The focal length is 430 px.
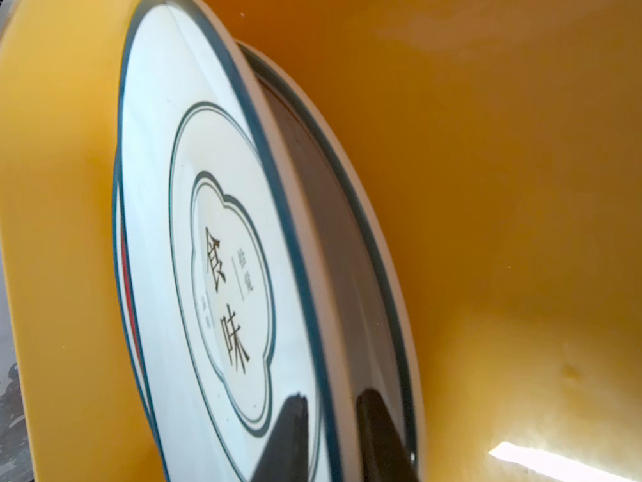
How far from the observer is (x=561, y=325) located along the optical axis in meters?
0.102

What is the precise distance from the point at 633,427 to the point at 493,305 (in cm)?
3.5

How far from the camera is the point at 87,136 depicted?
22.4 centimetres

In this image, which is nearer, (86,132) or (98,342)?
(86,132)

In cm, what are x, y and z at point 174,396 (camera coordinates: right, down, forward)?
(-6.5, 6.3, 20.7)

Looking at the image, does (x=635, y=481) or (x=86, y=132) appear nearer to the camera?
(x=635, y=481)

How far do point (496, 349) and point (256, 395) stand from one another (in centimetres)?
7.8

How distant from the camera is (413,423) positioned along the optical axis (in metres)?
0.105

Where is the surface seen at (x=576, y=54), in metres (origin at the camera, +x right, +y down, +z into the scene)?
(0.054, -0.037, 0.084)

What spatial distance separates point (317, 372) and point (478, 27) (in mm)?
81

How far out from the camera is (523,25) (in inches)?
3.52

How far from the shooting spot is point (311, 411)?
0.086 metres

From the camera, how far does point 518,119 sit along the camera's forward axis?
0.315ft

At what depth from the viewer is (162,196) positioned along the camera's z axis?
175 mm

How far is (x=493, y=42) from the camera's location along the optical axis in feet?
0.311

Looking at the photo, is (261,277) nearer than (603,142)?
No

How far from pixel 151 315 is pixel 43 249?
2.88 inches

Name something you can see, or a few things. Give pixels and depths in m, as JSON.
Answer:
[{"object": "yellow plastic bin", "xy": [597, 137], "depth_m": 0.086}, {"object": "top plate", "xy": [211, 270], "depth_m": 0.160}]
